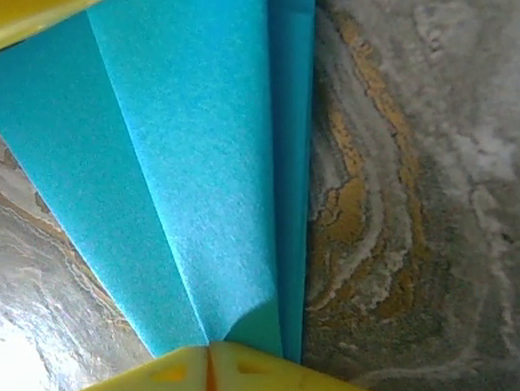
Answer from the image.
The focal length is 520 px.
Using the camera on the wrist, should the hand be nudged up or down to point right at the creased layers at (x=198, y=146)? Up
